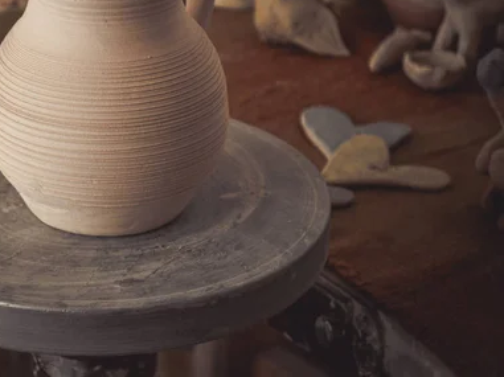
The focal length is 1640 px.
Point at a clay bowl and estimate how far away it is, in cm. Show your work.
Pixel: (434, 69)
Edges: (402, 65), (466, 70)
Size in pixels = sqrt((466 - 402)^2 + (70 - 65)^2) = 64 px
Physical size: about 4.9 cm
Distance = focal length * physical size / size in pixels = 1640 * 4.9 / 64 = 125.6 cm
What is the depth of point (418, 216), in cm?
109.3
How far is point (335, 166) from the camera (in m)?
1.133
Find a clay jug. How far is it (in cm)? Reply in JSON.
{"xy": [110, 73], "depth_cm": 92.1}
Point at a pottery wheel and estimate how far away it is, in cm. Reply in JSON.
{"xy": [81, 278], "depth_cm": 91.7}
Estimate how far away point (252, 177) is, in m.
1.004
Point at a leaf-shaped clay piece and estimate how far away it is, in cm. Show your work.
Pixel: (377, 167)
Edges: (328, 160), (450, 181)
Size in pixels = sqrt((450 - 328)^2 + (181 - 160)^2) = 124 px
Physical size: about 8.5 cm
Distance = focal length * physical size / size in pixels = 1640 * 8.5 / 124 = 112.4 cm
